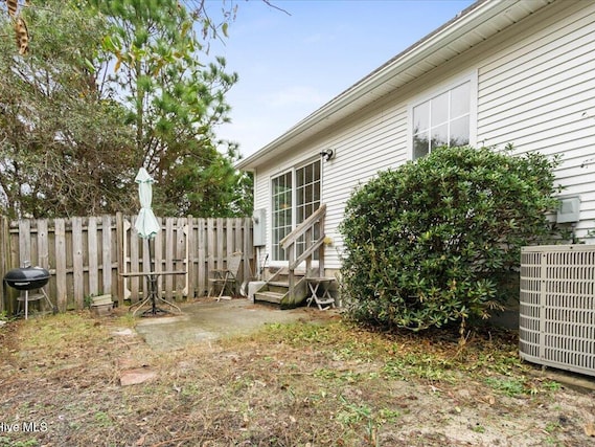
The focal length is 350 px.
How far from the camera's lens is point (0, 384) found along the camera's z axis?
8.05 ft

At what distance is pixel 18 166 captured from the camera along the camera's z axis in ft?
25.0

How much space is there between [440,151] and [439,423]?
2.55 metres

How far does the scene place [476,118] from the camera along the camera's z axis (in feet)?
13.6

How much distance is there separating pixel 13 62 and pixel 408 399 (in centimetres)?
937

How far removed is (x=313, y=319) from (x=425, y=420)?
2.81 m

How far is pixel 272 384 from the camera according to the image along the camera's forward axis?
245 centimetres

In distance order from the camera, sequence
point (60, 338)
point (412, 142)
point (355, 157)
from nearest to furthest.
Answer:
point (60, 338) < point (412, 142) < point (355, 157)

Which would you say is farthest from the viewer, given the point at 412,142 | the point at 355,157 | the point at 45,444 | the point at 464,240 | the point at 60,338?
the point at 355,157

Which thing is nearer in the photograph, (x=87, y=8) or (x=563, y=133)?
(x=563, y=133)

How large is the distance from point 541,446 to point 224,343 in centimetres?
263

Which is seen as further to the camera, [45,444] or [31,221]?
[31,221]

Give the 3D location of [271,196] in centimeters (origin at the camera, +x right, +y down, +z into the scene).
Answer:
(-65, -66, 857)

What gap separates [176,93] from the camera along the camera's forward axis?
848cm

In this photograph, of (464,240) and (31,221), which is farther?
(31,221)

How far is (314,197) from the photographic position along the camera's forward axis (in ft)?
23.3

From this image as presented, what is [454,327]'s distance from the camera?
383 cm

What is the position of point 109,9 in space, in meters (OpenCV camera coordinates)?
(-4.09, -4.63, 7.52)

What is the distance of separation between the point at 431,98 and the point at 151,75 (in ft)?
23.5

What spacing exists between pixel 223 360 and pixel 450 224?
2.36 m

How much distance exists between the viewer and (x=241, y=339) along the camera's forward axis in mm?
3672

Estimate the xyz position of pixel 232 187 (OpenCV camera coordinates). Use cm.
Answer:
(-222, -121, 1196)

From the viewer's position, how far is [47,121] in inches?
293
